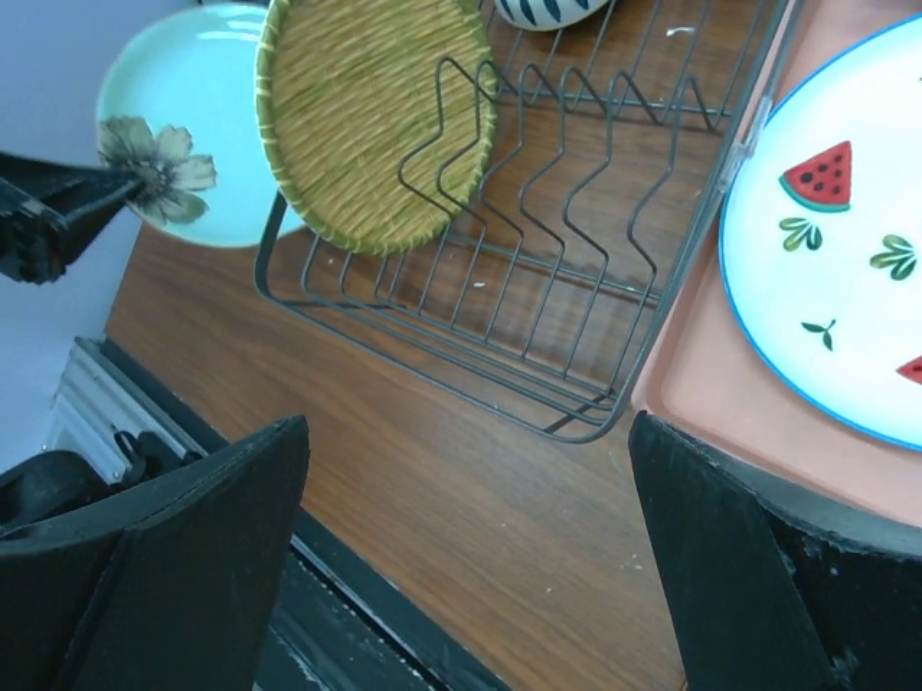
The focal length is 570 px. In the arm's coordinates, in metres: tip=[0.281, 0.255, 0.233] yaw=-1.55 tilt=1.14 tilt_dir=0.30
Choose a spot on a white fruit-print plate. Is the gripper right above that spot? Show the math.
White fruit-print plate: at (852, 259)
Spot straight below the gripper: (600, 436)
Error right in the image ≈ 0.103 m
Error up in the image ≈ 0.086 m
Image right, in the arm's axes = (cos(yaw), sin(yaw)) = (cos(-1.55), sin(-1.55)) = (0.021, -1.000)
Image up, in the arm's axes = (-sin(yaw), cos(yaw)) = (1.000, 0.021)
Move = error right × image right + error up × image up = 0.103 × (0.021, -1.000) + 0.086 × (1.000, 0.021) = (0.088, -0.101) m
Target = tip + move = (0.281, 0.255) + (0.088, -0.101) = (0.369, 0.154) m
Distance to move = √(0.088² + (-0.101)²) = 0.134 m
Lined up (within 0.02 m)? 0.134 ≥ 0.02, so no
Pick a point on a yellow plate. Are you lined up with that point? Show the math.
Yellow plate: at (375, 115)
Spot straight below the gripper: (600, 436)
Error right in the image ≈ -0.134 m
Error up in the image ≈ 0.196 m
Image right, in the arm's axes = (cos(yaw), sin(yaw)) = (cos(-1.55), sin(-1.55)) = (0.021, -1.000)
Image up, in the arm's axes = (-sin(yaw), cos(yaw)) = (1.000, 0.021)
Move = error right × image right + error up × image up = -0.134 × (0.021, -1.000) + 0.196 × (1.000, 0.021) = (0.193, 0.138) m
Target = tip + move = (0.281, 0.255) + (0.193, 0.138) = (0.474, 0.393) m
Distance to move = √(0.193² + 0.138²) = 0.237 m
Lined up (within 0.02 m)? 0.237 ≥ 0.02, so no
